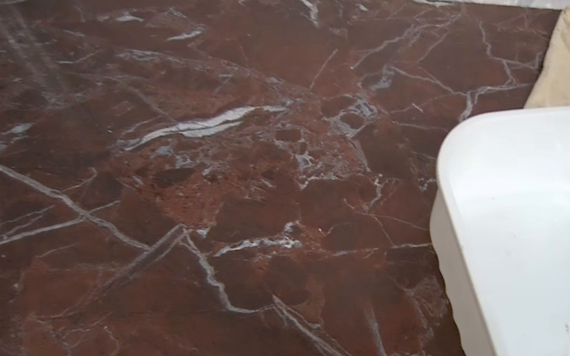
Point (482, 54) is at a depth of 0.364 m.
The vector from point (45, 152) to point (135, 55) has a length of 0.111 m.
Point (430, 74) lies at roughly 0.349 m from the camera.
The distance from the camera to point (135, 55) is 0.378 m.
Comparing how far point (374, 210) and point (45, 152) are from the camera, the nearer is point (374, 210).
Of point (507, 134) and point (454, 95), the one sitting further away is point (454, 95).
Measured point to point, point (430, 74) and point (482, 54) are 0.064 m apart.
